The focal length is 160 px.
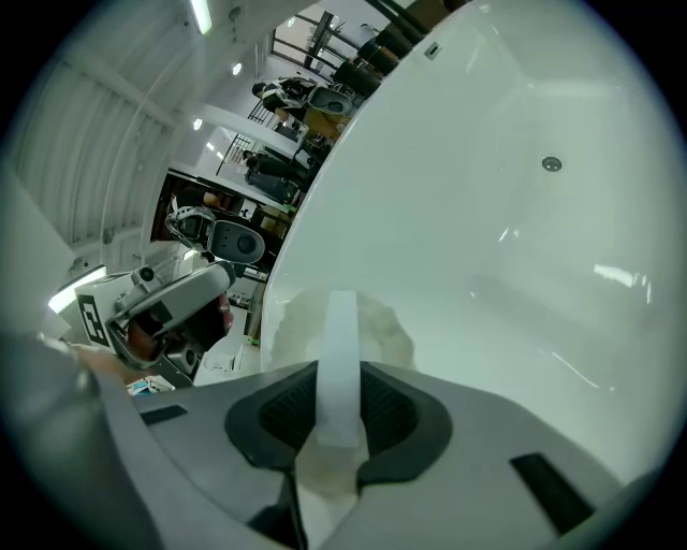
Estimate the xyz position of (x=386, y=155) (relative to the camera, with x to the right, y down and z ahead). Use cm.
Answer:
(7.5, -22.4, 24.0)

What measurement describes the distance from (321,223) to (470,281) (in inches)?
14.72

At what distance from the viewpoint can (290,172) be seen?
1.546 meters

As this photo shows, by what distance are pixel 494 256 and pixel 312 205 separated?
44.5 cm

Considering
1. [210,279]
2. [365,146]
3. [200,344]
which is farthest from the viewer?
[365,146]

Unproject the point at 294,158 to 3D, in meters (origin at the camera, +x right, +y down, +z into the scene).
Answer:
(-0.636, -1.575, 1.735)

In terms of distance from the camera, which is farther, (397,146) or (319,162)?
(319,162)

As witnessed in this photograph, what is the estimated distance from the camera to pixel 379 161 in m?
0.241

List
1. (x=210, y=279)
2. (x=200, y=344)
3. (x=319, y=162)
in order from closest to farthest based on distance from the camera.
(x=210, y=279)
(x=200, y=344)
(x=319, y=162)

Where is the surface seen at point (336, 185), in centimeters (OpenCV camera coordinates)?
(-1.3, -15.6, 24.0)

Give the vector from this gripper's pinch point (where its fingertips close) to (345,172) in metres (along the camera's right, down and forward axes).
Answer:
(0.008, -0.231, 0.128)

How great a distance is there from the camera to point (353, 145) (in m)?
0.220

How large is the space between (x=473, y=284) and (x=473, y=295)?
0.029 m

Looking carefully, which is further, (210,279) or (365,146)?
(365,146)

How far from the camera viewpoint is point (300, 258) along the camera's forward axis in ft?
0.886

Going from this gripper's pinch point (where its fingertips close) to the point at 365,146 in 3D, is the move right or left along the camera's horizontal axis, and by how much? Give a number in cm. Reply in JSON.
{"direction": "right", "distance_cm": 4.2}

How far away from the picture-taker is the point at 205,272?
0.363 feet

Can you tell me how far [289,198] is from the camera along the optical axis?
8.165ft

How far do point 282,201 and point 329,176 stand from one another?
2.773 meters

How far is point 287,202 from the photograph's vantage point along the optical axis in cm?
252.1

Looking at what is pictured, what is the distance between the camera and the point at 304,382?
0.082m

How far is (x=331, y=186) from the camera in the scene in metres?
0.238

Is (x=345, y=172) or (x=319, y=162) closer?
(x=345, y=172)

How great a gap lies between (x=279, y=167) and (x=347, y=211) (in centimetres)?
182.4

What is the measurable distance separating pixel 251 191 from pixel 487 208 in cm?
313.3

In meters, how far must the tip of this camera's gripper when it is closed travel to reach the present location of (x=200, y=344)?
0.184
